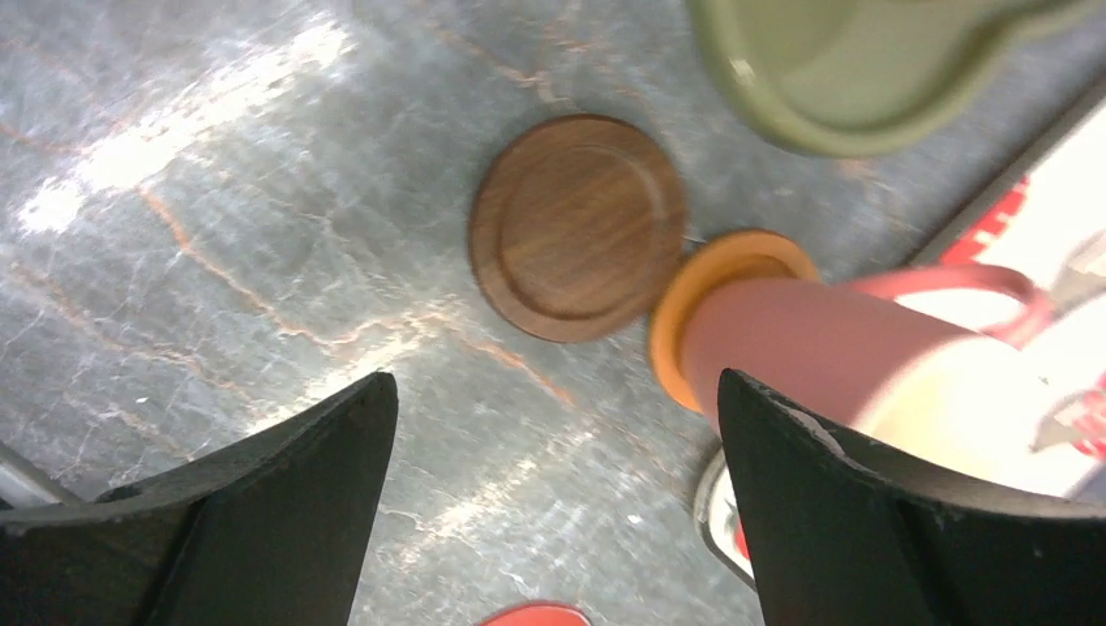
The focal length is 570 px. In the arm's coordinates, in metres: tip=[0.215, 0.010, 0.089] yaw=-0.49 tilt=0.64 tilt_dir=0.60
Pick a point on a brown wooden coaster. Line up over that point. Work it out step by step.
Brown wooden coaster: at (578, 211)
Spot straight below the gripper: (490, 301)
Error right in the picture ≈ 0.037 m
Error up in the picture ≈ 0.032 m
Picture right, in the arm's axes = (cos(yaw), sin(yaw)) = (cos(-0.49), sin(-0.49)) = (0.882, -0.471)
Picture up, in the arm's axes = (-sin(yaw), cos(yaw)) = (0.471, 0.882)
Move = error right · picture right + error up · picture up = 0.037 · (0.882, -0.471) + 0.032 · (0.471, 0.882) = (0.048, 0.011) m
New position = tip + move = (0.215, 0.010) + (0.048, 0.011) = (0.263, 0.021) m
Distance to move = √(0.048² + 0.011²) = 0.049 m
Lined up before the move (within 0.02 m)? 0.049 ≥ 0.02, so no
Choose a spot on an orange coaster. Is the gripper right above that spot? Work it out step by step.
Orange coaster: at (746, 253)
Spot straight below the gripper: (490, 301)
Error right in the picture ≈ 0.113 m
Error up in the picture ≈ 0.011 m
Picture right, in the arm's axes = (cos(yaw), sin(yaw)) = (cos(-0.49), sin(-0.49)) = (0.882, -0.471)
Picture up, in the arm's axes = (-sin(yaw), cos(yaw)) = (0.471, 0.882)
Move = error right · picture right + error up · picture up = 0.113 · (0.882, -0.471) + 0.011 · (0.471, 0.882) = (0.105, -0.044) m
New position = tip + move = (0.215, 0.010) + (0.105, -0.044) = (0.320, -0.034) m
Distance to move = √(0.105² + (-0.044)²) = 0.114 m
Lined up (within 0.02 m)? 0.114 ≥ 0.02, so no
